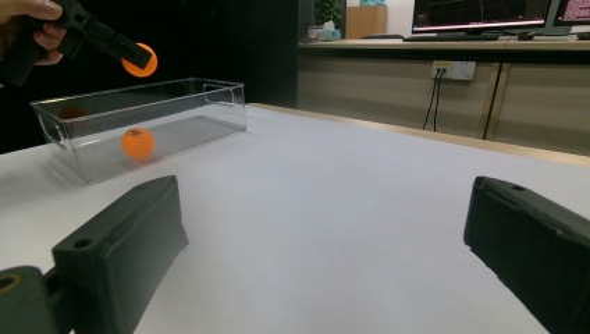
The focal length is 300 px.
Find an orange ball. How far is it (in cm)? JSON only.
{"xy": [138, 141], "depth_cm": 37.8}
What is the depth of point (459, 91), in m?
1.405
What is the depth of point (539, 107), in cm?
124.4
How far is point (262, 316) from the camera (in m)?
0.183
